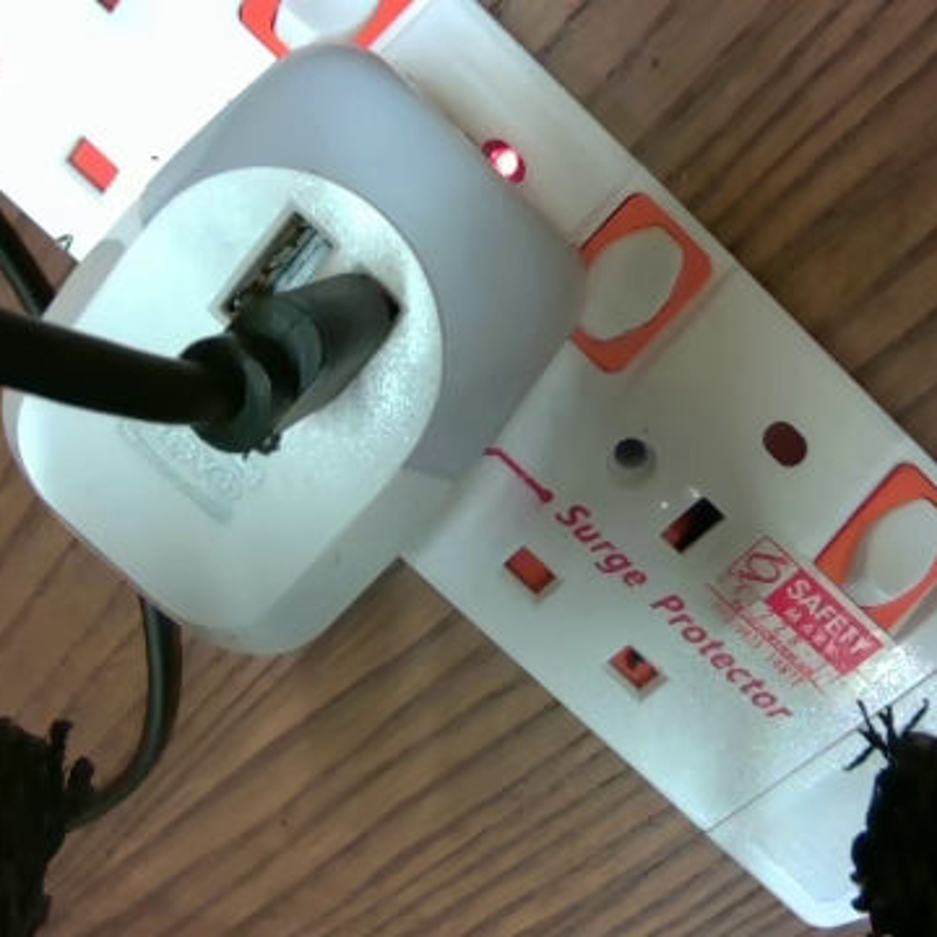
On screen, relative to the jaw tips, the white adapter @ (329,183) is higher.
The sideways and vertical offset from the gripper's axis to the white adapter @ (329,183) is 1.4cm left and 6.2cm up.
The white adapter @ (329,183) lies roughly 6.5cm from the fingertips.
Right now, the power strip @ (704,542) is 4.9cm from the gripper tips.
